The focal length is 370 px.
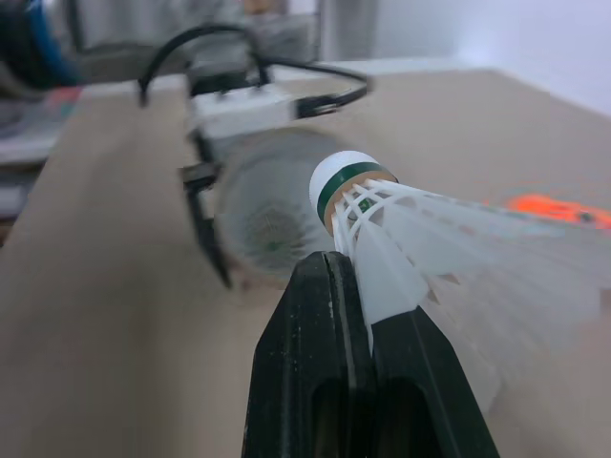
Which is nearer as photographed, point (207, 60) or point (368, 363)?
point (368, 363)

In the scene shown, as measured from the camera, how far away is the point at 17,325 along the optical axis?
0.241 meters

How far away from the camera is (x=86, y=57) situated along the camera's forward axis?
0.247m

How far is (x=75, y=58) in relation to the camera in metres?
0.247

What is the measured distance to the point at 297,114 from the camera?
0.668ft

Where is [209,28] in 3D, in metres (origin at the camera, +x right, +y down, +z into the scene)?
(-0.062, -0.128, 0.234)

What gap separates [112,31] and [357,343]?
0.261 metres

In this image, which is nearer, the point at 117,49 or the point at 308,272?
the point at 308,272

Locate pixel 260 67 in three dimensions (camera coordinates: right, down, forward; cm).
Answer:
(-3.1, -10.8, 24.6)

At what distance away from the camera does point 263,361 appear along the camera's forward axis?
0.199ft

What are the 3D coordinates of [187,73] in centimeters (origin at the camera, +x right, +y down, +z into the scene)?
(-7.8, -10.2, 24.2)

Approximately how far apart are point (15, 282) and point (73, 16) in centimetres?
18.8

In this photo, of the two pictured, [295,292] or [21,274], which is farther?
[21,274]

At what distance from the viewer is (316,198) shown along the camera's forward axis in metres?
0.114

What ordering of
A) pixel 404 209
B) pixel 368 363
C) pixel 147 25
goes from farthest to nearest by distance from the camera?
1. pixel 147 25
2. pixel 404 209
3. pixel 368 363

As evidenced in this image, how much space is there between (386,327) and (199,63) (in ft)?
0.754

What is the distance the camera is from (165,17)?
0.232 meters

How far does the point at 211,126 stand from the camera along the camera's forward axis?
0.612ft

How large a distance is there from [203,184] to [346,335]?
0.193m

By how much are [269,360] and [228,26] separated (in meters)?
0.237

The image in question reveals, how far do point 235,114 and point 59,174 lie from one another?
296 millimetres

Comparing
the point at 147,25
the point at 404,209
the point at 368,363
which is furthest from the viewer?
the point at 147,25

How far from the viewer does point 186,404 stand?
0.207 metres
